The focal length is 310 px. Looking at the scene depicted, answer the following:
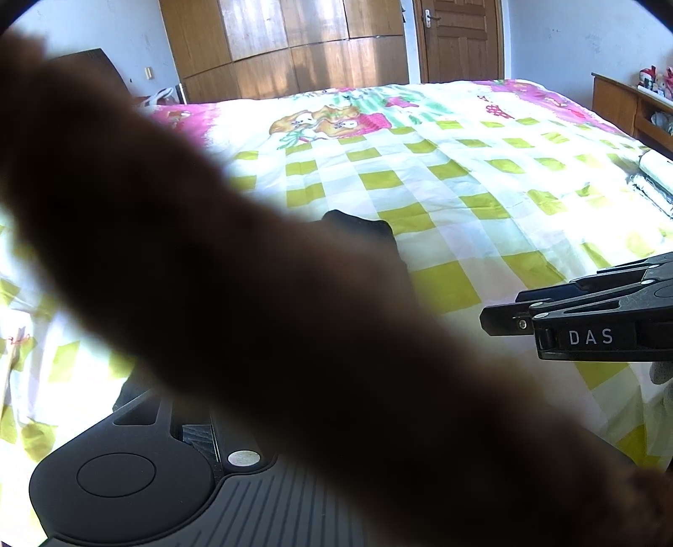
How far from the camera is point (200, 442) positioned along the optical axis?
0.064 metres

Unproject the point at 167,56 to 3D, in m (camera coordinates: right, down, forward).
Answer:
(-1.242, -1.687, 1.542)

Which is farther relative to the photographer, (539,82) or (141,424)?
(539,82)

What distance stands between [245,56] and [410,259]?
2.298 metres

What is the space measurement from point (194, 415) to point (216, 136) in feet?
3.031

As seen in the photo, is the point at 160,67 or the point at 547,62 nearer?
the point at 160,67

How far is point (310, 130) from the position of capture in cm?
68.3

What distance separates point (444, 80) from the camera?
2.398m

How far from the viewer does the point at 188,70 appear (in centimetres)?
172.0

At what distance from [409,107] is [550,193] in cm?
51.9

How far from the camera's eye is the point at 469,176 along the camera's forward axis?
415 mm

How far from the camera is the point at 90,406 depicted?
0.770ft

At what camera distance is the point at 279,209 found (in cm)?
41.6

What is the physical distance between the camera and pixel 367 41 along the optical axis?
5.694 feet

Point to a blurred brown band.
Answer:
(261, 319)

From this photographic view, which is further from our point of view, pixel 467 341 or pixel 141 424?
pixel 467 341

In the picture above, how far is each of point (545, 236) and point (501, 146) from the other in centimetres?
29.1

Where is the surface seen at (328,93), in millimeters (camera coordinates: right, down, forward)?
(-41, -763, 1054)
